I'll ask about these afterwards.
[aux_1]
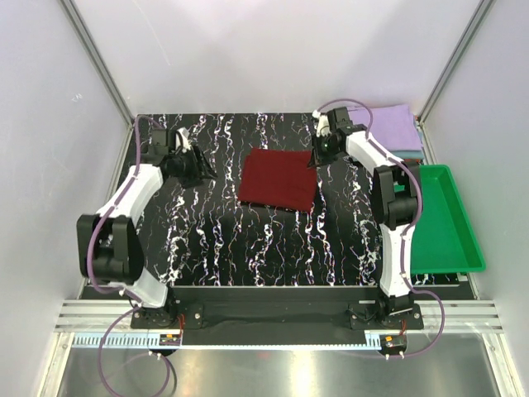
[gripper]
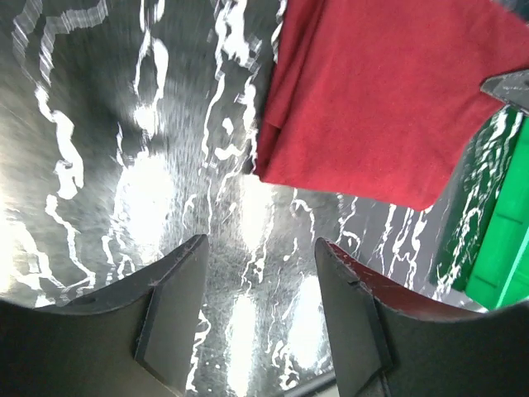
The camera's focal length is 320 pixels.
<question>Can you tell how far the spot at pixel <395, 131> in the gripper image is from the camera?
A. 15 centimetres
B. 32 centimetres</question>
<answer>B.</answer>
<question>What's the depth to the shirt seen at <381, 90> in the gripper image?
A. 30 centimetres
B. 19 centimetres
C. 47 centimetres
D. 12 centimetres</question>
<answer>A.</answer>
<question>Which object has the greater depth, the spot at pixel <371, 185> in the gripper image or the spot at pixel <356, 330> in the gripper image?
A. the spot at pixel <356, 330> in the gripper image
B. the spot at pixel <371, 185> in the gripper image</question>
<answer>B.</answer>
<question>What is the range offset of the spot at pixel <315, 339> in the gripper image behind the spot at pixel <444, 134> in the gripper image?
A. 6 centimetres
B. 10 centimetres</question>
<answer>A.</answer>
